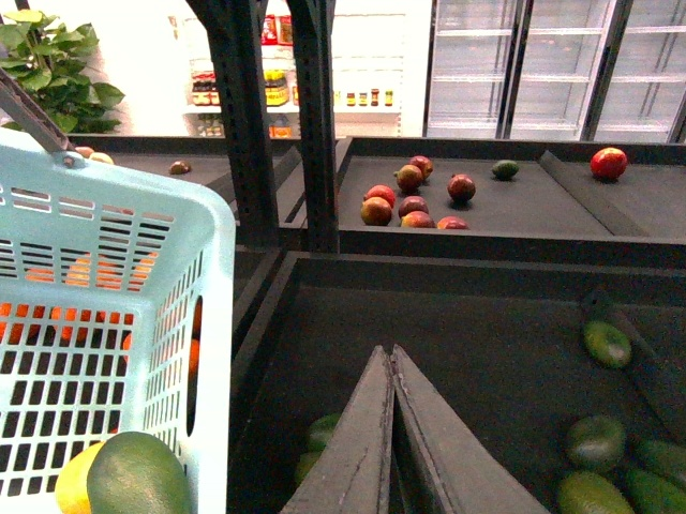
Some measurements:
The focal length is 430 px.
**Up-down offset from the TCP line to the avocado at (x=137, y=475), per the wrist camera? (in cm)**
down: 18.4

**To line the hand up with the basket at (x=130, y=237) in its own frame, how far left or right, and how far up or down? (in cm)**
left: 19.1 and down: 9.4

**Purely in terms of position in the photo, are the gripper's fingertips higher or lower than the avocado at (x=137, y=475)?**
higher

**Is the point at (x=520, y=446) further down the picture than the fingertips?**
yes

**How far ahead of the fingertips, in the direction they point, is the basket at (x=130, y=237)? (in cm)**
24.9

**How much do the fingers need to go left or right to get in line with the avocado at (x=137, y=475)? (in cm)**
left: 13.9

